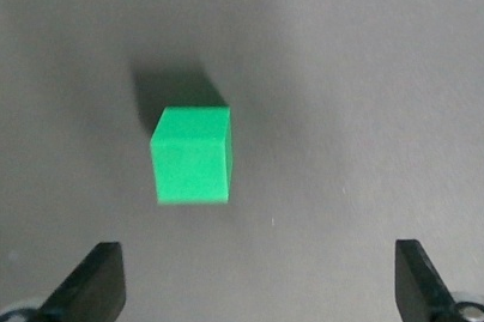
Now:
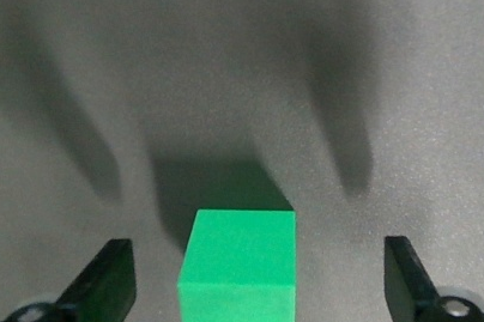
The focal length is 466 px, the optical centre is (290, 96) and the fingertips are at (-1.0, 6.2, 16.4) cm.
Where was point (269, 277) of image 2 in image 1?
[210, 136]
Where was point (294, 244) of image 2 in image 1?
[228, 124]
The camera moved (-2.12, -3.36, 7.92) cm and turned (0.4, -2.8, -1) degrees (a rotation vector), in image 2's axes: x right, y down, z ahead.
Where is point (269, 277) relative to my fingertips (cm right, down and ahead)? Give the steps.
Match in image 1: (210, 136)
Lens distortion: small
Without the rotation = (210, 136) rotated by (-0.4, 2.8, 1) degrees = (233, 138)
Parallax in y = 138 - 277 = -139 px
Pixels from centre = 138 - 96 = 42 px
Depth = (focal length · move down - pixels from centre · move ahead) / parallax = (466 · (-3.36) - 42 · 7.92) / (-139) = (-1565.76 - 332.64) / (-139) = -1898.4 / (-139) = 13.7 cm
Right of the camera = (x - centre x) · depth / focal length = (269 - 290) · 13.7 / 466 = -0.6 cm
Down from the camera = (y - centre y) · depth / focal length = (277 - 96) · 13.7 / 466 = 5.3 cm
From the fingertips = (right, down, depth) - fingertips = (-0.6, 5.3, 13.7) - (-1.0, 6.2, 16.4) = (0.4, -0.9, -2.7) cm
If I closed now, would that point be between the fingertips? maybe
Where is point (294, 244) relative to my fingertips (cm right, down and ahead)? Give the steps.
Match in image 1: (228, 124)
Lens distortion: small
Without the rotation = (228, 124) rotated by (-0.4, 2.8, 1) degrees = (251, 126)
Parallax in y = 126 - 244 = -118 px
Pixels from centre = 126 - 96 = 30 px
Depth = (focal length · move down - pixels from centre · move ahead) / parallax = (466 · (-3.36) - 30 · 7.92) / (-118) = (-1565.76 - 237.6) / (-118) = -1803.36 / (-118) = 15.3 cm
Right of the camera = (x - centre x) · depth / focal length = (294 - 290) · 15.3 / 466 = 0.1 cm
Down from the camera = (y - centre y) · depth / focal length = (244 - 96) · 15.3 / 466 = 4.9 cm
From the fingertips = (right, down, depth) - fingertips = (0.1, 4.9, 15.3) - (-1.0, 6.2, 16.4) = (1.1, -1.3, -1.1) cm
If I closed now, would that point be between the fingertips? maybe
